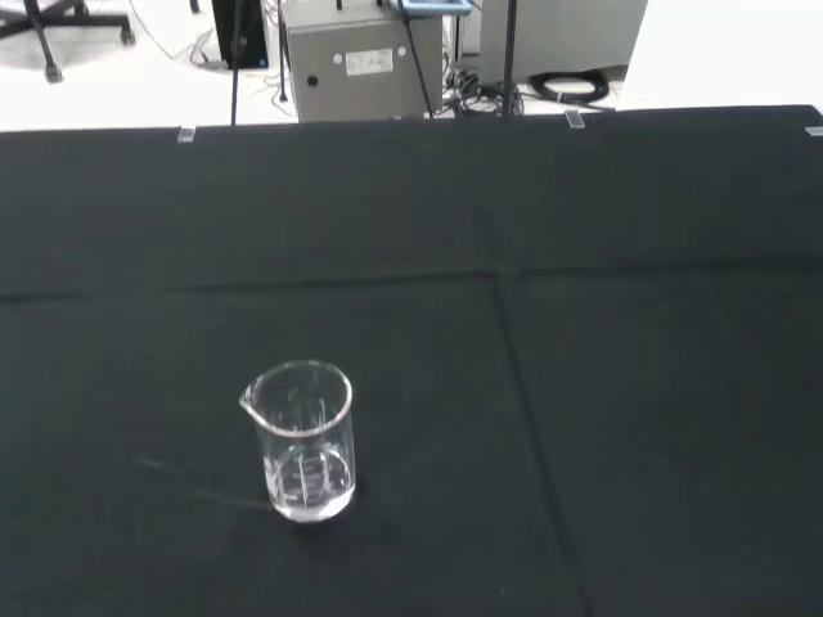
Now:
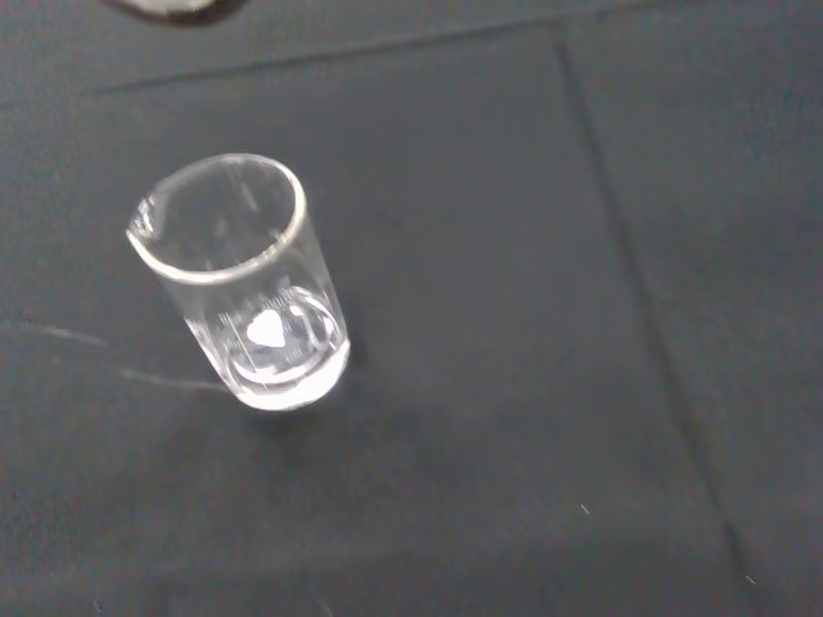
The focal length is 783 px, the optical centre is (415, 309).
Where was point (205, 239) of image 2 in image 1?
[275, 407]
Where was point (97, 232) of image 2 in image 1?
[172, 392]
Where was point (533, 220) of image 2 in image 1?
[474, 408]
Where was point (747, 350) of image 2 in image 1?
[602, 502]
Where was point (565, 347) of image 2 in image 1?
[493, 493]
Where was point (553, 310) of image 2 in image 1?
[486, 469]
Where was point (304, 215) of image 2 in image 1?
[346, 399]
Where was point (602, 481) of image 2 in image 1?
[513, 577]
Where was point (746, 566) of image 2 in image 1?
out of view
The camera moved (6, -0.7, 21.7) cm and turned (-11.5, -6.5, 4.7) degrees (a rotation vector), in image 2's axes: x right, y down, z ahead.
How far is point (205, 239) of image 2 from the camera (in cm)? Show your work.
In image 1: (275, 407)
Lens distortion: small
Without the rotation = (275, 407) rotated by (11.5, 6.5, -4.7) degrees = (368, 256)
Disparity in x = 368 - 205 = 163 px
Pixels from centre = 368 - 415 = -47 px
Depth = (focal length * move right - pixels from centre * move ahead) / disparity = (783 * 6 - (-47) * 21.7) / 163 = (4698 - (-1019.9)) / 163 = 5717.9 / 163 = 35.1 cm
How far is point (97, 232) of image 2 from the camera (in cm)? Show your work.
In image 1: (172, 392)
Lens distortion: small
Without the rotation = (172, 392) rotated by (11.5, 6.5, -4.7) degrees = (268, 250)
Disparity in x = 268 - 97 = 171 px
Pixels from centre = 268 - 415 = -147 px
Depth = (focal length * move right - pixels from centre * move ahead) / disparity = (783 * 6 - (-147) * 21.7) / 171 = (4698 - (-3189.9)) / 171 = 7887.9 / 171 = 46.1 cm
